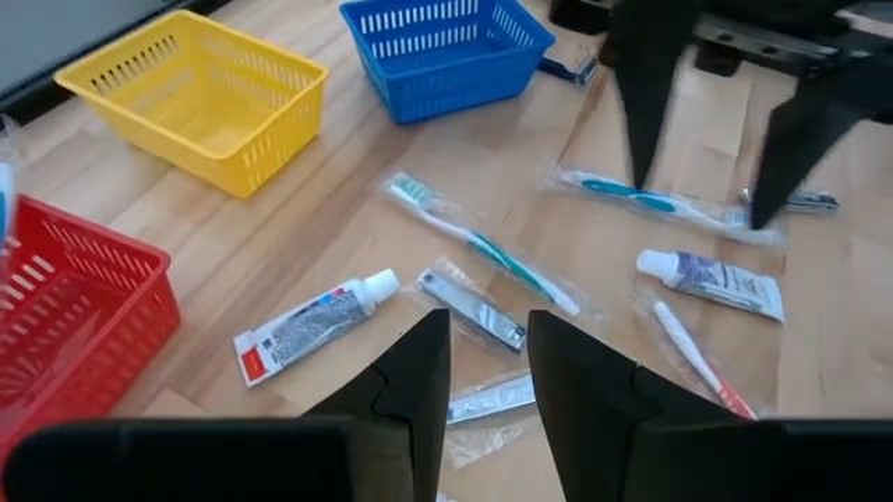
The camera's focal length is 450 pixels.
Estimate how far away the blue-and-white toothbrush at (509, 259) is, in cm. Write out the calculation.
Real size ≈ 16.7 cm
Edges: (389, 179), (576, 304)
Size in the image = √((576 − 389)² + (304 − 179)²) = 225 px
Distance = focal length × real size ÷ size in the image = 450 × 16.7 ÷ 225 = 33.4 cm
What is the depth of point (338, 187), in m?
0.343
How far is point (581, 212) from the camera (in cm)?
34.6
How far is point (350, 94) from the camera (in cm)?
40.6
